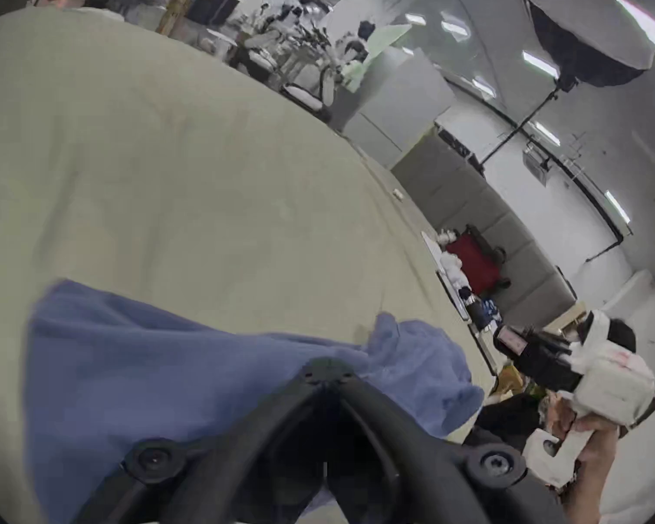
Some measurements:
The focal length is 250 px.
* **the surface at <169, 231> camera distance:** 0.177 m
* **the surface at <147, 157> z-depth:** 0.198 m
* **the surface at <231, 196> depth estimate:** 0.259 m
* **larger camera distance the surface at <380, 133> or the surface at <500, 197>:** the surface at <380, 133>
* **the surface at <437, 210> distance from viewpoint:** 1.098 m
